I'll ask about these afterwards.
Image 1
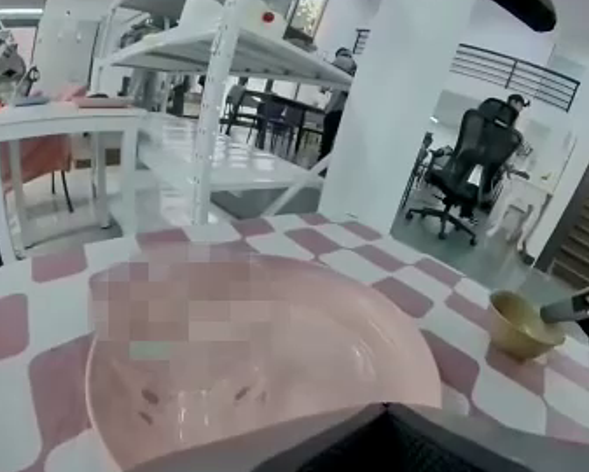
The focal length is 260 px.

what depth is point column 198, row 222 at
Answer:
I'd estimate 74.2 cm.
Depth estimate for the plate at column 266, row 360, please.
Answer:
Depth: 20.7 cm.
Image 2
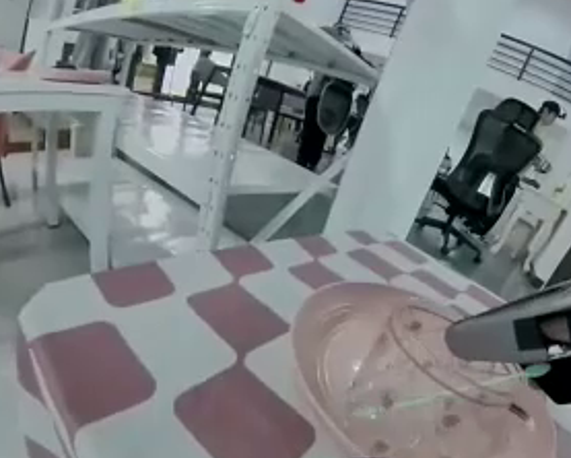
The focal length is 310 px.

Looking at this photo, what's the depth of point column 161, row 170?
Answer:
I'd estimate 87.0 cm.
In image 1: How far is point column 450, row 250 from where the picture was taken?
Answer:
170.9 cm.
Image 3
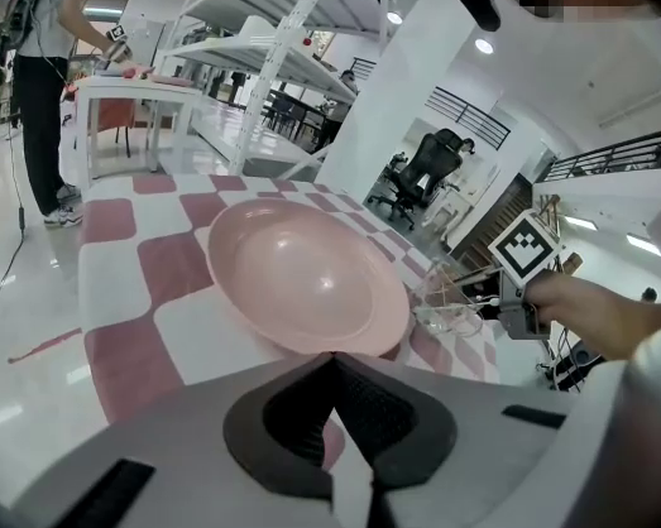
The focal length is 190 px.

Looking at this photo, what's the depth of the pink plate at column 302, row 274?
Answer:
Maybe 23.5 cm.
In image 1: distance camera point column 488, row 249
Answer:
About 196.4 cm.
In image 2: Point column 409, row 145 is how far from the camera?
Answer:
It's 87.3 cm away.
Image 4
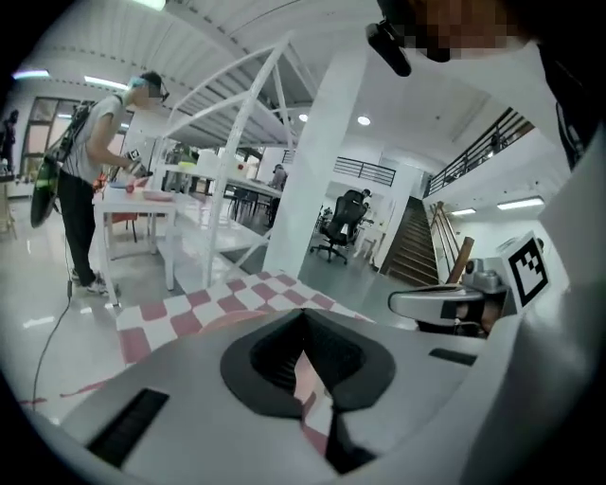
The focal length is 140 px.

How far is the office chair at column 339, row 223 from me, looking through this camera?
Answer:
Close to 211.6 cm.
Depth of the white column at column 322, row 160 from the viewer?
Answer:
87.0 cm.
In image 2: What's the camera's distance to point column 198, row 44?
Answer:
Depth: 158.0 cm.
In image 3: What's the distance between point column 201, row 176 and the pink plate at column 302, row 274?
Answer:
I get 26.0 cm.
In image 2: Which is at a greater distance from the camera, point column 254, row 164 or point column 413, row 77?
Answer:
Farther: point column 254, row 164
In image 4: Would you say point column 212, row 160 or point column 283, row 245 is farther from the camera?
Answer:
Farther: point column 283, row 245
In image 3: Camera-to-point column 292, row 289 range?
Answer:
The depth is 21.0 cm.
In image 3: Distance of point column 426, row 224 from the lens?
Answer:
Looks like 288.9 cm.
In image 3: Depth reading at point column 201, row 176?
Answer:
28.2 cm.
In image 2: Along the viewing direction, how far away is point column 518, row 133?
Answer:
Close to 165.3 cm.
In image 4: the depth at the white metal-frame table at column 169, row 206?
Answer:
77.5 cm, roughly.
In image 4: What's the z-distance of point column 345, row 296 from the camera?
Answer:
Estimated at 144.3 cm.
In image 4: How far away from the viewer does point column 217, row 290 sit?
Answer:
The camera is 40.3 cm from point column 217, row 290.
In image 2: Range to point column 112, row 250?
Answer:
It's 128.6 cm away.
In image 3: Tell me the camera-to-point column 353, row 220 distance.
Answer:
Its depth is about 46.0 cm.
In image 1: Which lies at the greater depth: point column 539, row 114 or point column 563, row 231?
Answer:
Looks like point column 539, row 114.
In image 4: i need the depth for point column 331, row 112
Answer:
It's roughly 76.5 cm from the lens.
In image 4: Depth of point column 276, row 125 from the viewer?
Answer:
Approximately 77.9 cm.
